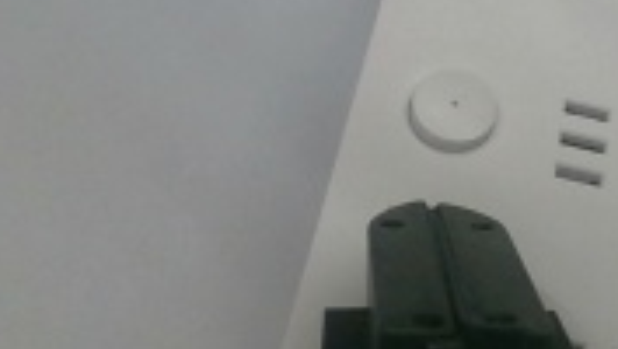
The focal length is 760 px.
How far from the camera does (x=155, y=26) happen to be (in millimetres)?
171

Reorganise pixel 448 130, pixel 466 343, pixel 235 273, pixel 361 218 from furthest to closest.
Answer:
pixel 235 273
pixel 448 130
pixel 361 218
pixel 466 343

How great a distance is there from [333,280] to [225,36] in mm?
91

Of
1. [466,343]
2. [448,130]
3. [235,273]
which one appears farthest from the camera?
[235,273]

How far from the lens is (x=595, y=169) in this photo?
0.12 meters

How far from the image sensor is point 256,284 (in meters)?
0.14

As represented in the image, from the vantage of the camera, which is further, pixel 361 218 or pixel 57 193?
pixel 57 193

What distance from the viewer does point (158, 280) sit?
143 mm

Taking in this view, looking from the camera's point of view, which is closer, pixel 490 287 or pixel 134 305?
pixel 490 287

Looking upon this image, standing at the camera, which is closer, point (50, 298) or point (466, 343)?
point (466, 343)

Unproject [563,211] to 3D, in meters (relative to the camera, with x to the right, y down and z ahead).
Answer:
(0.040, 0.006, 0.116)

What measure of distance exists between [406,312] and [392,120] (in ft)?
0.18

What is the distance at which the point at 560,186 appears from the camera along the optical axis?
0.12 m

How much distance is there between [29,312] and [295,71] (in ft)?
0.24

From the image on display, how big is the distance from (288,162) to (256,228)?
0.052 ft

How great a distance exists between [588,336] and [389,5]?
0.07 metres

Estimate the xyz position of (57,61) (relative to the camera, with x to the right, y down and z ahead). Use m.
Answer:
(-0.053, -0.024, 0.166)

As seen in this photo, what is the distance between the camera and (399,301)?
0.07 m

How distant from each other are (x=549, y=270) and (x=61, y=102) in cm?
10.5

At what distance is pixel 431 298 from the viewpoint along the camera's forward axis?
0.247ft

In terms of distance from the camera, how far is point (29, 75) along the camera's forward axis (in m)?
0.16

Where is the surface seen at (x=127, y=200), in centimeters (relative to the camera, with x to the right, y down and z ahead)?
(-3.5, 0.5, 15.1)

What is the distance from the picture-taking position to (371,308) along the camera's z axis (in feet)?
0.26
